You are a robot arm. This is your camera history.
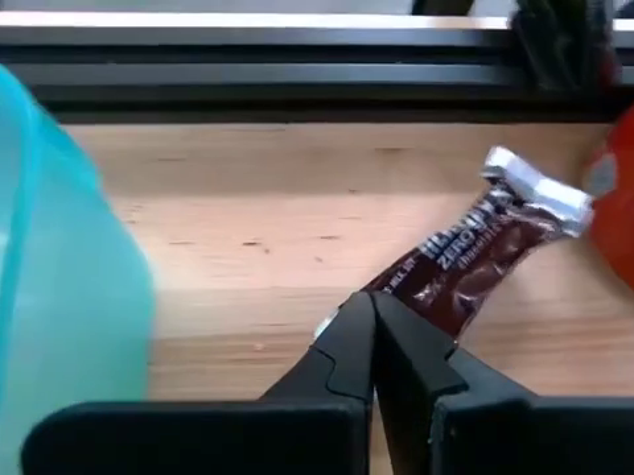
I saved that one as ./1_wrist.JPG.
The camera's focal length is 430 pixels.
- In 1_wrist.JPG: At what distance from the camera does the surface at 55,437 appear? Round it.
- That's 4 cm.
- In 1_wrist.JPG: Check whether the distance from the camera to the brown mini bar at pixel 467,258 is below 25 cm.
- Yes
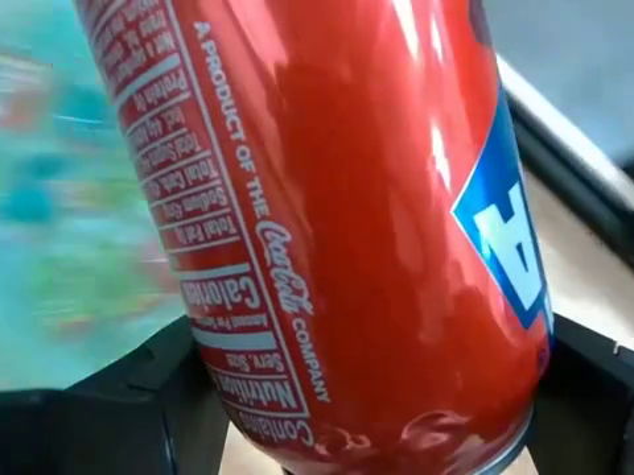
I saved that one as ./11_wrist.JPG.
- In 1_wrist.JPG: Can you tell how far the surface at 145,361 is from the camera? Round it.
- Maybe 11 cm.
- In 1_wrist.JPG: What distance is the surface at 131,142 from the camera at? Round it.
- 13 cm or so.
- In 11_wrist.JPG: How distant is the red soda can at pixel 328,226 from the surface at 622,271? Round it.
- Roughly 27 cm.
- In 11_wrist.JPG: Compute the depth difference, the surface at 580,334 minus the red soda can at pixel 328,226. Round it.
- 2 cm, approximately.
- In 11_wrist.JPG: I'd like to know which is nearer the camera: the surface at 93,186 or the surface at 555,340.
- The surface at 555,340 is nearer.
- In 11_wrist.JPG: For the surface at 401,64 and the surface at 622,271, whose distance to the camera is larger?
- That's the surface at 622,271.
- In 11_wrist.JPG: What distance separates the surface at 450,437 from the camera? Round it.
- Depth: 6 cm.
